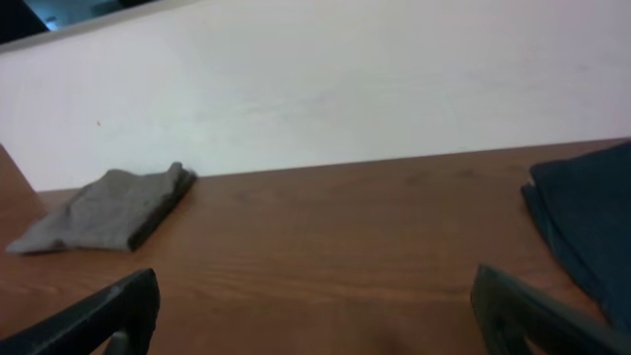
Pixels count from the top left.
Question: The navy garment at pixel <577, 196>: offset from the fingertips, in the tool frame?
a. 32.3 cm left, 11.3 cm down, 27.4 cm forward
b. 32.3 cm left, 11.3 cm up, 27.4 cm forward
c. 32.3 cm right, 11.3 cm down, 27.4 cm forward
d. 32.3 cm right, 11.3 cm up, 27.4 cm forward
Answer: c.

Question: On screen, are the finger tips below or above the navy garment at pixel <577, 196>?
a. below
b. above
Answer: a.

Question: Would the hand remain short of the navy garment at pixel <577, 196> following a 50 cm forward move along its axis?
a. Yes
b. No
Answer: b.

